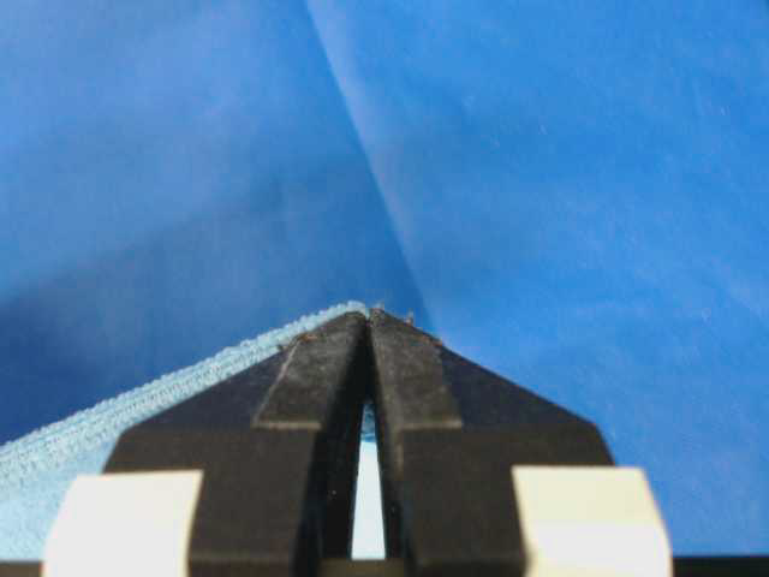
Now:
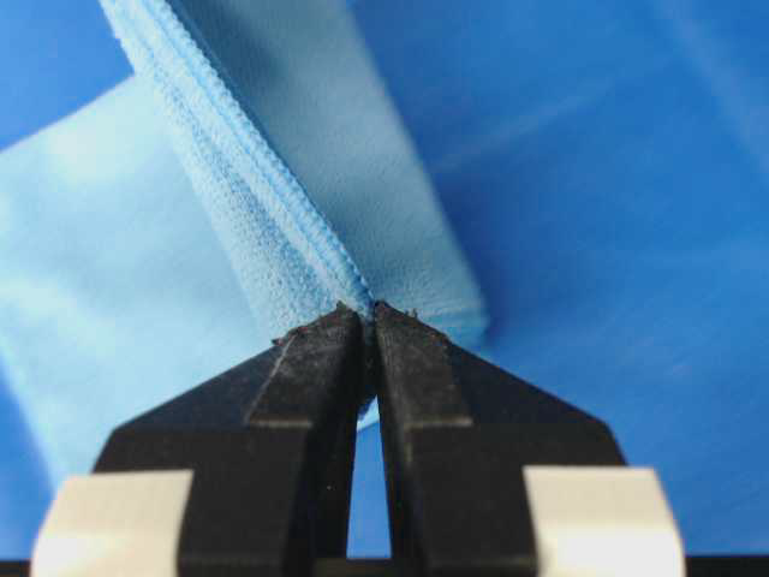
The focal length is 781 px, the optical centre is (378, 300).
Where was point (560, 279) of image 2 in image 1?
out of view
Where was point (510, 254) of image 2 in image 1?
out of view
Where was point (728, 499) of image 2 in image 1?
out of view
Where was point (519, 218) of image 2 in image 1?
out of view
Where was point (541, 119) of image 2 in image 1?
out of view
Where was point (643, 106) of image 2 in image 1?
out of view
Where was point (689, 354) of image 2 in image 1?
out of view
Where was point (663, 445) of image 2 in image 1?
out of view
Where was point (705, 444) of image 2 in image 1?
out of view
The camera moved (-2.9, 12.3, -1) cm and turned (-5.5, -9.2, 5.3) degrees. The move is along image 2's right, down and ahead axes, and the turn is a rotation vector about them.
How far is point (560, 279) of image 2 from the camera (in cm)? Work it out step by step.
In image 1: out of view, so can't triangulate
Depth by eye ≈ 24.8 cm
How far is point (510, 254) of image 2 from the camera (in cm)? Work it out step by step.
In image 1: out of view, so can't triangulate
Depth by eye ≈ 25.0 cm
